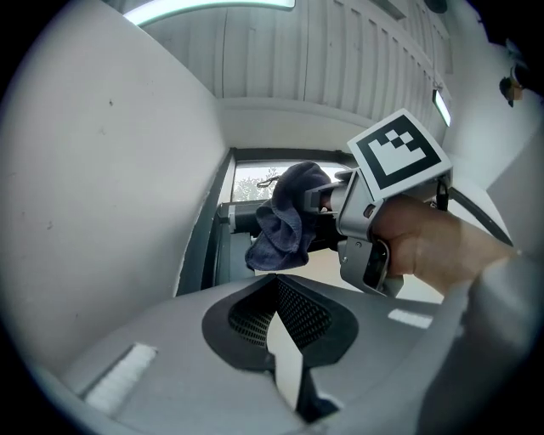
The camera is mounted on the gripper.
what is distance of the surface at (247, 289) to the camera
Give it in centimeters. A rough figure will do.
The surface at (247, 289) sits about 8 cm away.
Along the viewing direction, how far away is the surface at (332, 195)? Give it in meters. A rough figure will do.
Depth: 0.13 m.
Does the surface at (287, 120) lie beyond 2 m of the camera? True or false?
False
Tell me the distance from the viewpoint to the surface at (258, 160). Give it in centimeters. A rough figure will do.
Close to 92 cm.
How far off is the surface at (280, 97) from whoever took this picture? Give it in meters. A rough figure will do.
I'd estimate 0.91 m.
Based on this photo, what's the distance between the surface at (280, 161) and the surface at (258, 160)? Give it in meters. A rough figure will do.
About 0.17 m.
